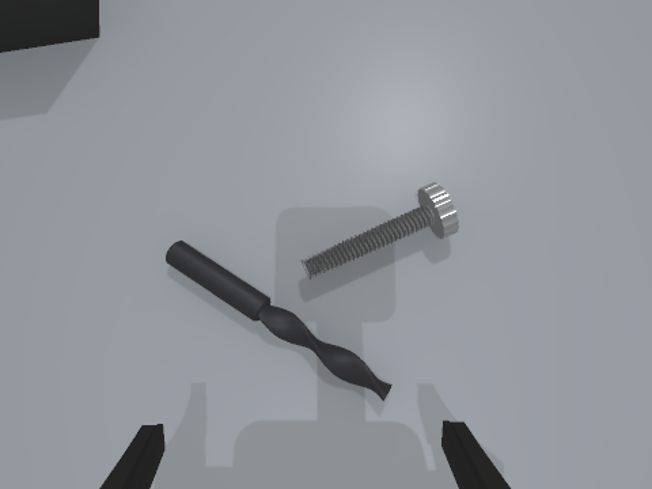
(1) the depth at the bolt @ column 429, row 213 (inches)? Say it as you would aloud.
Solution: seven inches
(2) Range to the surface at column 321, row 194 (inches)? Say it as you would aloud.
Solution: eight inches
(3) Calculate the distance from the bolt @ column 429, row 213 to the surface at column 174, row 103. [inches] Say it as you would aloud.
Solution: four inches
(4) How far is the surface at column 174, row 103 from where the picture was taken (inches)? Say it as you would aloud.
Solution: eight inches
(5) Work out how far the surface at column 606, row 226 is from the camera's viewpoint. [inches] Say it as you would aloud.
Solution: eight inches
